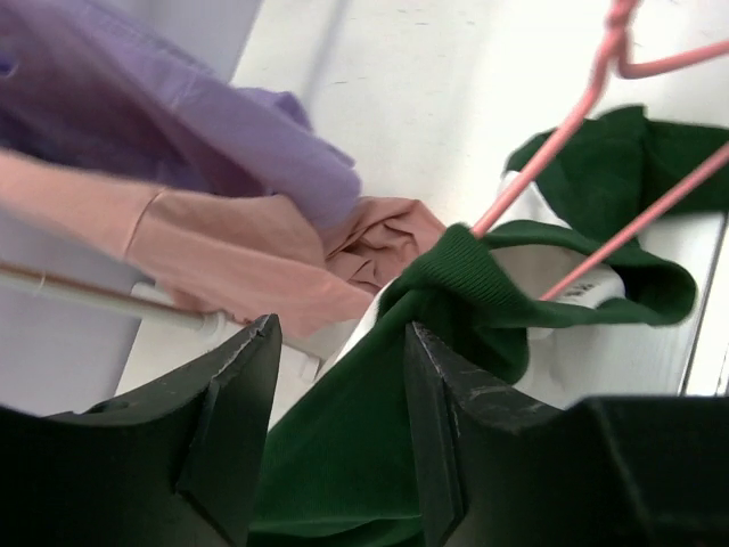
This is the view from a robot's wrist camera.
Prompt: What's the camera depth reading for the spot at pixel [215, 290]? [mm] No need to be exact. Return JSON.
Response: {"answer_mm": 325}

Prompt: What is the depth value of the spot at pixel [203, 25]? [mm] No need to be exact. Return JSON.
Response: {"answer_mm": 704}

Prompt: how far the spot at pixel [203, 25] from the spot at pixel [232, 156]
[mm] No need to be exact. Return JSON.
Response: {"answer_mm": 483}

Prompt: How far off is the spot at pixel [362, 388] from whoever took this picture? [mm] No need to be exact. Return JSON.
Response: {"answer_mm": 163}

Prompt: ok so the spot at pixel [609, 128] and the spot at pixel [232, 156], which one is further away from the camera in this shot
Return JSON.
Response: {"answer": "spot at pixel [609, 128]"}

